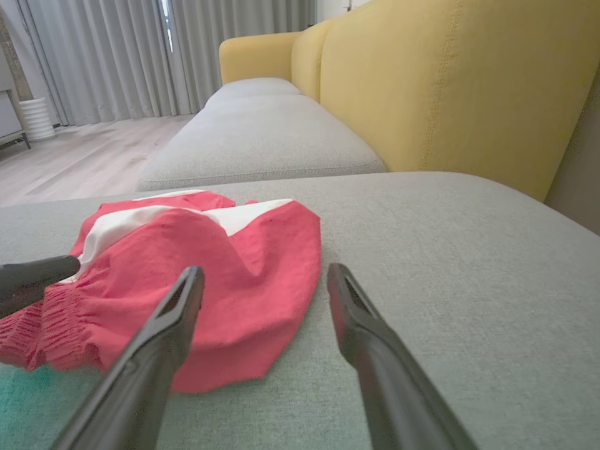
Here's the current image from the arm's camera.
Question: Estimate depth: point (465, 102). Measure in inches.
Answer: 22.9 in

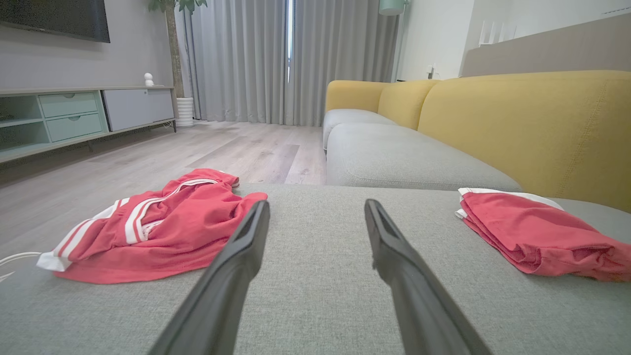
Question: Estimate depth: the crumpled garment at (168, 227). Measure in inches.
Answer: 10.3 in

